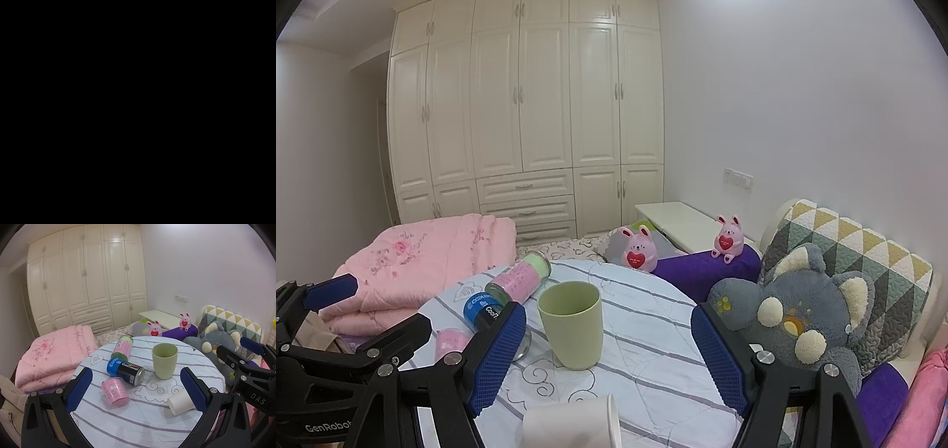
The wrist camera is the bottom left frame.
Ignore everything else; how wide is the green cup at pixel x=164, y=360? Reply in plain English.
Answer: A gripper closing on the green cup at pixel x=164, y=360 needs an opening of about 7.0 centimetres.
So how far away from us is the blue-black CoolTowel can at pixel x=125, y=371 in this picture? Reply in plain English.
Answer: The blue-black CoolTowel can at pixel x=125, y=371 has a depth from the camera of 29.7 centimetres.
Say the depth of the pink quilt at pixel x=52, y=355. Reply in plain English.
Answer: From where the picture was taken, the pink quilt at pixel x=52, y=355 is about 72.3 centimetres away.
